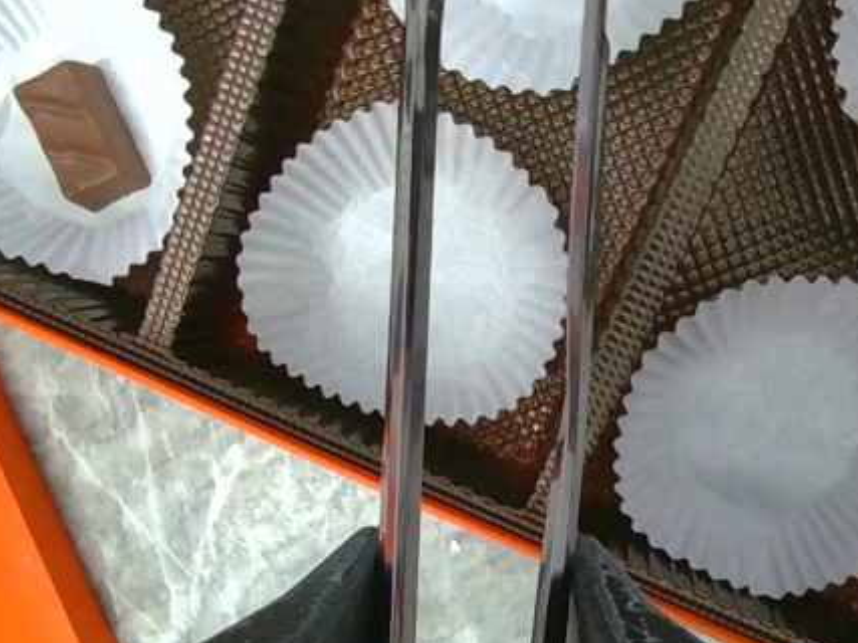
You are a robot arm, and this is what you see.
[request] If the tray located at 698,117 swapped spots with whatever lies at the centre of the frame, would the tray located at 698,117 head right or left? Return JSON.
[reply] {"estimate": "left"}
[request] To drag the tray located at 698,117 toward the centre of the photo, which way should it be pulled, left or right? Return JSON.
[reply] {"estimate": "left"}
